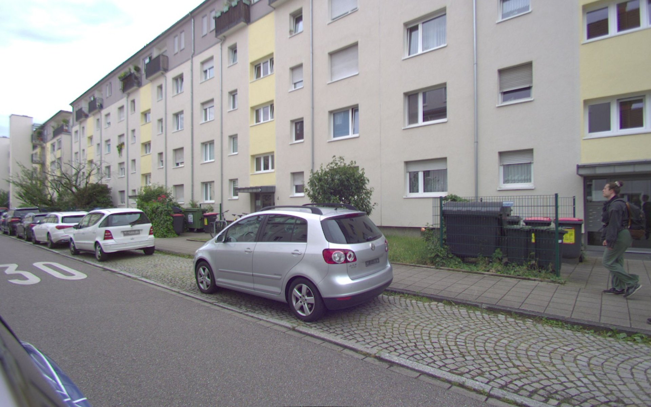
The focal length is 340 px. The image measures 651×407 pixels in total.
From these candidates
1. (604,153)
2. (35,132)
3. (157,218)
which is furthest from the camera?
(35,132)

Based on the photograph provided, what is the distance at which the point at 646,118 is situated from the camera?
915cm

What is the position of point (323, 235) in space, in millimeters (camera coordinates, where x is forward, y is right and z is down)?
(4625, 39, 437)

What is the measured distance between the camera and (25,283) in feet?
23.5

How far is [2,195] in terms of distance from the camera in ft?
210

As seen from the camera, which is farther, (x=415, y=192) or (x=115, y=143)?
(x=115, y=143)

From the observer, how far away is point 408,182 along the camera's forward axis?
13.7 m

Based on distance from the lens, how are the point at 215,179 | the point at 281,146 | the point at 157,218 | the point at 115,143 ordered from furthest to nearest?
the point at 115,143, the point at 215,179, the point at 281,146, the point at 157,218

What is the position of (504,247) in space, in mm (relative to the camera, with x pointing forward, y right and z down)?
(7028, 3819, 912)

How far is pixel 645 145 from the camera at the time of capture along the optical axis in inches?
354

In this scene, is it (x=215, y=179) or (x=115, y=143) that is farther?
(x=115, y=143)

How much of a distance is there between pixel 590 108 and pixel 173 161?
2572cm

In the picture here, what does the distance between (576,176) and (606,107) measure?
20.4ft

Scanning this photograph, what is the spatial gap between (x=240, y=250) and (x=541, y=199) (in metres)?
9.58

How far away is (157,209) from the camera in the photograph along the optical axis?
16759 millimetres

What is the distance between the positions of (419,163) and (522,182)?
3.64m

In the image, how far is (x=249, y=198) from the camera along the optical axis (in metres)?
20.1

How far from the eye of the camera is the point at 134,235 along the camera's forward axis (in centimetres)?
1088

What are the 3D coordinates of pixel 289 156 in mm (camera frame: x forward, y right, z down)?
(17890, -1635, -2362)

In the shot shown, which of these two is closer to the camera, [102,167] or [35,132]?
[102,167]

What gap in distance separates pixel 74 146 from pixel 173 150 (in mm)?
27709

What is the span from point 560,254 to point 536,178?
523 cm

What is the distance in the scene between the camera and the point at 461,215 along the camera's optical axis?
732 centimetres
